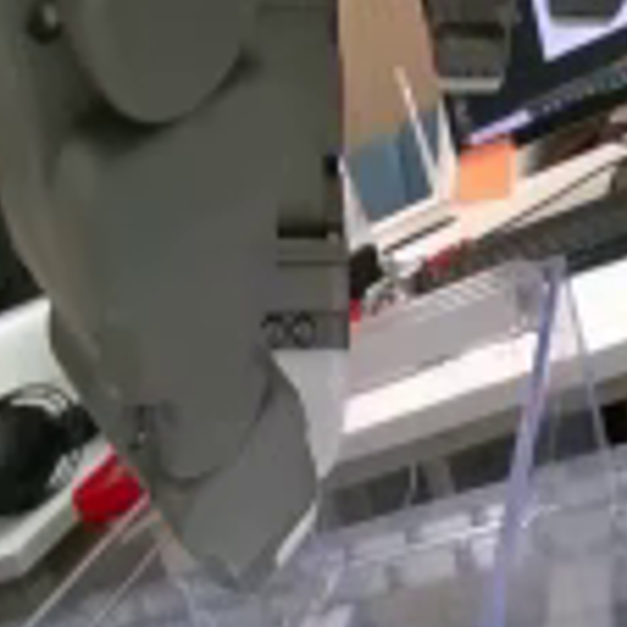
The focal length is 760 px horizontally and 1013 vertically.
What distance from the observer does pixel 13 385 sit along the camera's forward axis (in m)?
1.02

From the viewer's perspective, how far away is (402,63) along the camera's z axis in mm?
2561

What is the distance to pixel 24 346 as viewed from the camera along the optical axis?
99.6 cm

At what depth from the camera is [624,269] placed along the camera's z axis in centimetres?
58.8

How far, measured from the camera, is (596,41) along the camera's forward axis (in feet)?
2.61

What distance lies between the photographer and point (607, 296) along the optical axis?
1.828 ft

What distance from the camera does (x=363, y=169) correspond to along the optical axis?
2.40 meters

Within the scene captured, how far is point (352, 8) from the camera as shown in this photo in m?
2.59
